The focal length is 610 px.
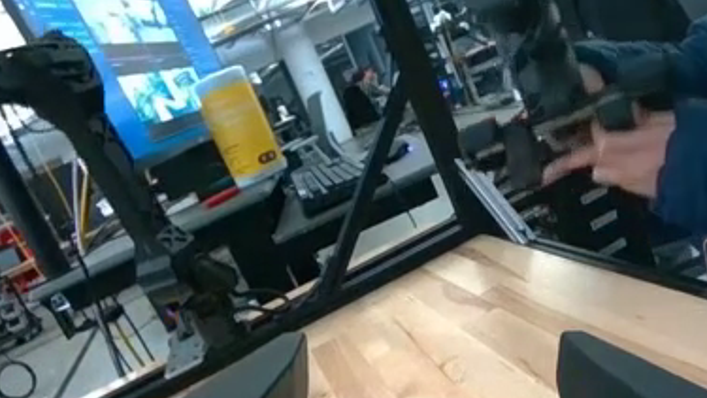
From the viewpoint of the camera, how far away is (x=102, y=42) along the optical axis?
1129 mm

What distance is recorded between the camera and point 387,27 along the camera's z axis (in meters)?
0.78

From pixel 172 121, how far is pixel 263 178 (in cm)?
20.7

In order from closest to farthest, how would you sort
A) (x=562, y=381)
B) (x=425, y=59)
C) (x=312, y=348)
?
(x=562, y=381)
(x=312, y=348)
(x=425, y=59)

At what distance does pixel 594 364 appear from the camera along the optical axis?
0.09m

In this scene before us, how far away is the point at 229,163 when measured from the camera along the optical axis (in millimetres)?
1193

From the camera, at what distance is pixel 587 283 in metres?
0.55

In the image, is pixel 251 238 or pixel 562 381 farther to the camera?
pixel 251 238

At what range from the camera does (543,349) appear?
0.47 m

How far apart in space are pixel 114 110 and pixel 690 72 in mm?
877

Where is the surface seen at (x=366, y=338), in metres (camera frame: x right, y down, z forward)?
(0.015, 0.150, 0.648)

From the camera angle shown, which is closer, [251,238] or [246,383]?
[246,383]

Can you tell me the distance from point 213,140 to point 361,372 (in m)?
0.73

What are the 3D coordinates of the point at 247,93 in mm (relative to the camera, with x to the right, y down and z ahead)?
(-199, -199, 1193)

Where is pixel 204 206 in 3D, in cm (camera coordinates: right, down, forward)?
(-26.9, 1.5, 112.5)

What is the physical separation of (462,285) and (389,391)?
19.5 cm

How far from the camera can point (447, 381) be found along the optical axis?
49.0cm

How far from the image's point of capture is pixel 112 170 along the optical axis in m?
0.71

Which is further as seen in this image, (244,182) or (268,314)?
(244,182)

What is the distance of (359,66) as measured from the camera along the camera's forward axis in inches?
167.78

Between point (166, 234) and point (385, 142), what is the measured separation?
0.29 m

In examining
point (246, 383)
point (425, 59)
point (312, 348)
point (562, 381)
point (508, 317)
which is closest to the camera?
point (246, 383)

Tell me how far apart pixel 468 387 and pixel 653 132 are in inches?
9.40
